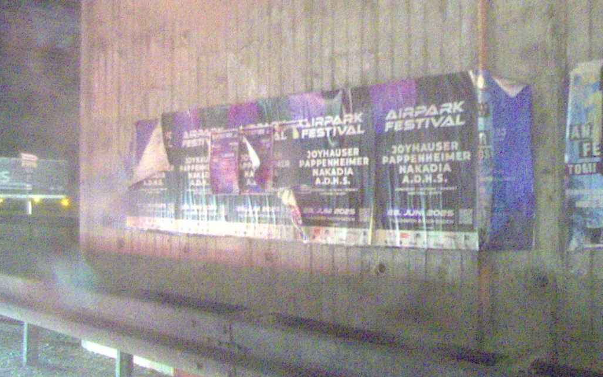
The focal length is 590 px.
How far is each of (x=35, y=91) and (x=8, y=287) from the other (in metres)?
14.0

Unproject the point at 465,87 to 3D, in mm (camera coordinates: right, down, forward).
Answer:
(788, -472, 2798)

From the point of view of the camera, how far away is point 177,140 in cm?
417

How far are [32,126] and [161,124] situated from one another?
1267 inches

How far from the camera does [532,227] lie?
2591 millimetres

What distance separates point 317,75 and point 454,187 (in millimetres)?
1066

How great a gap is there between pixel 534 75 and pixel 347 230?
4.04ft

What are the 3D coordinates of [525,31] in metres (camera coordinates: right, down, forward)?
(1.02, -0.69, 2.64)

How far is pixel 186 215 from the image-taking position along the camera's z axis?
413 centimetres

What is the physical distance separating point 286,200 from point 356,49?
0.95 meters

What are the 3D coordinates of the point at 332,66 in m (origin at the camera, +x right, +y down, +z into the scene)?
(0.18, -0.67, 3.31)

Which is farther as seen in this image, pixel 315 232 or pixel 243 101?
pixel 243 101

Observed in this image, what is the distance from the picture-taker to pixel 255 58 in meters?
3.73

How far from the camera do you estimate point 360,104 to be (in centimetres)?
321

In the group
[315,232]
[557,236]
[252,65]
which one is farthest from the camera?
[252,65]

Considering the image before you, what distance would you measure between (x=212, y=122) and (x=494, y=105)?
2001mm

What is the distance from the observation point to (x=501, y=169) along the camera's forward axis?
2690 millimetres

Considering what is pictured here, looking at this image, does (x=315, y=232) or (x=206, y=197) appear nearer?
(x=315, y=232)

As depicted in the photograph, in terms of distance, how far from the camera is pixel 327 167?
3342mm

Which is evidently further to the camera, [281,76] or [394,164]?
[281,76]

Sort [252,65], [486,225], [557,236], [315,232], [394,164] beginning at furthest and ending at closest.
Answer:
[252,65]
[315,232]
[394,164]
[486,225]
[557,236]

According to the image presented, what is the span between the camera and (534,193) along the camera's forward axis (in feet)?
8.62

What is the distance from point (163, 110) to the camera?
435 cm
